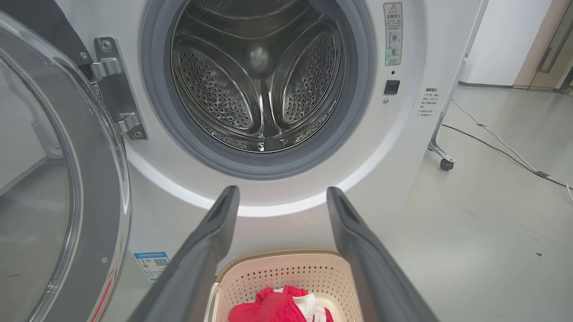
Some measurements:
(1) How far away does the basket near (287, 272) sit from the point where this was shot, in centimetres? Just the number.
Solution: 46.5
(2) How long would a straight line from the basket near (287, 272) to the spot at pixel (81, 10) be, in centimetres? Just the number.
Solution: 52.6
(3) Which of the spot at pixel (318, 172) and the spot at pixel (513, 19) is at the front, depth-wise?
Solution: spot at pixel (318, 172)
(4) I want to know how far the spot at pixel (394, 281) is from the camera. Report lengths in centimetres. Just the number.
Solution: 6.1
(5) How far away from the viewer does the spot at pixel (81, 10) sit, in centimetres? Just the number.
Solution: 23.6
